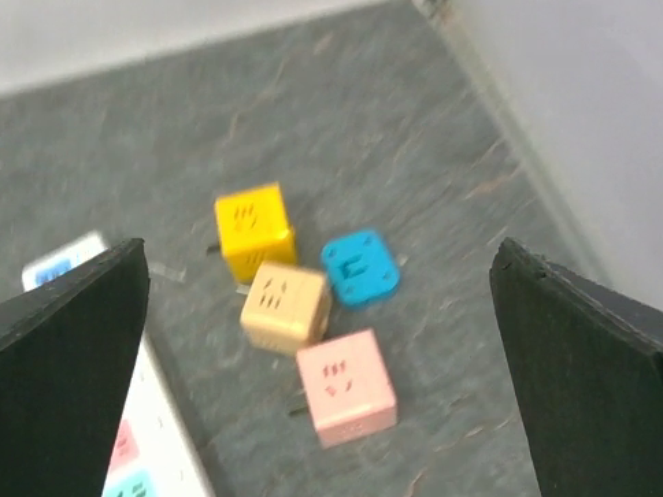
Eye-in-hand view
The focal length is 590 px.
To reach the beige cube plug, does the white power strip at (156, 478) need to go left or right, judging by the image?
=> right
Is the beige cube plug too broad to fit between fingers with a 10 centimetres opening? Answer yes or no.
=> no
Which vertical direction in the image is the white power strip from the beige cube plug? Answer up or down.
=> down
